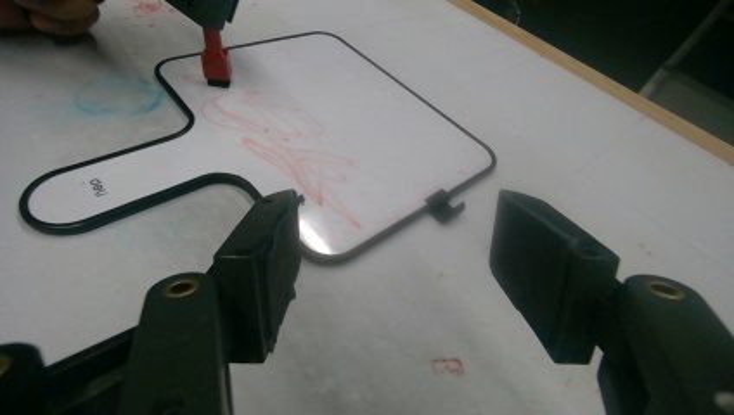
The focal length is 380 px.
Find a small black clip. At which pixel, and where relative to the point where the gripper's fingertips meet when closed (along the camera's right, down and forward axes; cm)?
[444, 206], offset (3.6, -0.7, 10.6)

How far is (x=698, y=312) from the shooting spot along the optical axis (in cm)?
6.1

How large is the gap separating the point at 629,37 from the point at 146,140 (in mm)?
1675

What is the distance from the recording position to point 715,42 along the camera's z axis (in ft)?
3.86

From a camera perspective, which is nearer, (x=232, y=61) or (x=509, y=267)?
(x=509, y=267)

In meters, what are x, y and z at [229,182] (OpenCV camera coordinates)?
(-0.074, -0.013, 0.204)

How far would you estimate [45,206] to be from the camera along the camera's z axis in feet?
0.56

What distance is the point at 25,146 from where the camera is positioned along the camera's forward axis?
19.5 centimetres

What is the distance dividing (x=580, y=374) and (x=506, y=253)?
11.7 cm

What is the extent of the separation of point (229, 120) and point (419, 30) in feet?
0.82

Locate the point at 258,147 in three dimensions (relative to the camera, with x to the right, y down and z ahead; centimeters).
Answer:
(-6.4, -3.5, 22.3)

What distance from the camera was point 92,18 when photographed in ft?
0.84

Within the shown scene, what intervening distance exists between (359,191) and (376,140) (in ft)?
0.16

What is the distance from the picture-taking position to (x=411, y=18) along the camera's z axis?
0.41 metres

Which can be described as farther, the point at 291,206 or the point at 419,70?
the point at 419,70

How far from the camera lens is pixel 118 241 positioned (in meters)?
0.17

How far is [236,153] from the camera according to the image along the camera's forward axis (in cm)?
21.7

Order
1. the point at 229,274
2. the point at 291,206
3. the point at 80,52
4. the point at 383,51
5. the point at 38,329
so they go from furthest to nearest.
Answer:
the point at 383,51
the point at 80,52
the point at 38,329
the point at 291,206
the point at 229,274
